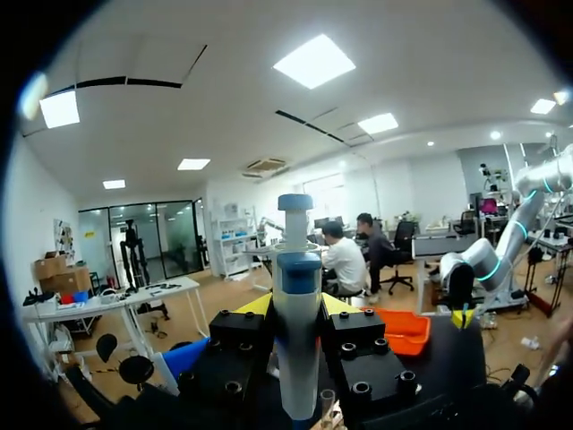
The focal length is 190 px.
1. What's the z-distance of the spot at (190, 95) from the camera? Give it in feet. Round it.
5 feet.
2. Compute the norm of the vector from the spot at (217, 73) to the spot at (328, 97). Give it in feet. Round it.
4 feet.
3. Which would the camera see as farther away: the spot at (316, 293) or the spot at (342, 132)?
The spot at (342, 132).
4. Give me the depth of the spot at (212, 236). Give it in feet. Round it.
15 feet.
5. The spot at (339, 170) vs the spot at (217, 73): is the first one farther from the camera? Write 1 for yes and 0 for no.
1
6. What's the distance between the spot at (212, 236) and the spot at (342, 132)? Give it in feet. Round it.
13 feet.
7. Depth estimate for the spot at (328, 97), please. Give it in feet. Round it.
6 feet.
